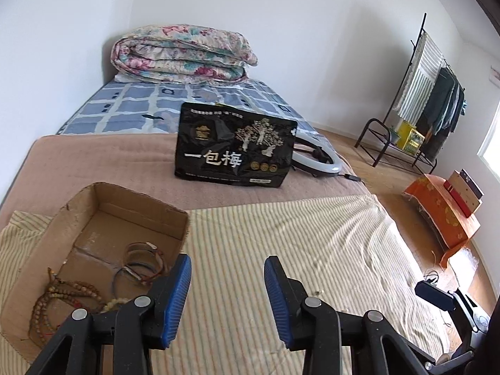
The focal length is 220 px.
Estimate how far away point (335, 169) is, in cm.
55.4
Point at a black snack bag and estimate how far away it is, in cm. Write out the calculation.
Location: (226, 145)
Endpoints: (230, 184), (239, 109)
Span in pixels = sqrt((239 - 230)**2 + (184 - 109)**2) = 76 px
True span ~ 15.1 cm
Depth = focal length * true span / span in pixels = 220 * 15.1 / 76 = 43.7 cm
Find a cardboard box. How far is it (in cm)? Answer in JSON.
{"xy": [84, 243], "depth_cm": 26.4}
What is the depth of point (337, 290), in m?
0.31
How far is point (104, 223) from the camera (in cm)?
29.8
